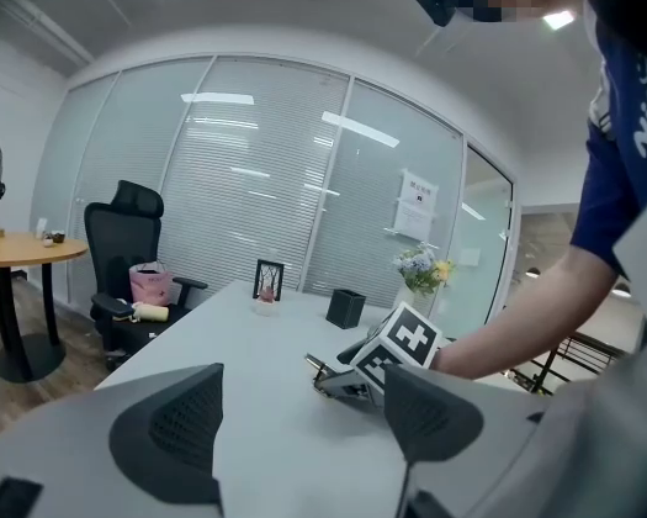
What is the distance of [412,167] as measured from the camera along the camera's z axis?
1.29m

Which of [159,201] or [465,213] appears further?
[465,213]

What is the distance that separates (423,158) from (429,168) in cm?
8.9

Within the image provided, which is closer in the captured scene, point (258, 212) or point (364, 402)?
point (364, 402)

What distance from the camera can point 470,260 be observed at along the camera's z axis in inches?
61.06

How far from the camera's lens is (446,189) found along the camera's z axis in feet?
4.48

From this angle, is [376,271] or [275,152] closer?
[275,152]

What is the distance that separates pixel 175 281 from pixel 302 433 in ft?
3.93

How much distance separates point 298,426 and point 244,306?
0.44 m

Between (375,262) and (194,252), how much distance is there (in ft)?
3.97

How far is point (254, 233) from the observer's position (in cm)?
110.8

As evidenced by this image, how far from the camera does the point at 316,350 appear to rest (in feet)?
1.35

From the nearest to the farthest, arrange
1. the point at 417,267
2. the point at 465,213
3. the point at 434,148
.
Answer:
the point at 417,267 < the point at 434,148 < the point at 465,213

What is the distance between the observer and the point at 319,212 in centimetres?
116.6

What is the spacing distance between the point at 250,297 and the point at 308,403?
0.51m

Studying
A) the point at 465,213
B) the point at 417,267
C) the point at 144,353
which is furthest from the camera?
the point at 465,213

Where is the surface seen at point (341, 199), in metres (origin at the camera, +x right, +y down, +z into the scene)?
(0.123, -0.391, 1.206)

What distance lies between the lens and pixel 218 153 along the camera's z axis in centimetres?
103.0

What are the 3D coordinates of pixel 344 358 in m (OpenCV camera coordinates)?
(0.043, 0.188, 0.325)

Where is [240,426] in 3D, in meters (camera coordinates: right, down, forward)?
(-0.097, 0.203, 0.161)

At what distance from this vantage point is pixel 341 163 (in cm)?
119.2

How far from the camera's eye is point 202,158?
101.0 cm

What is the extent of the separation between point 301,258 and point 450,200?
1290mm
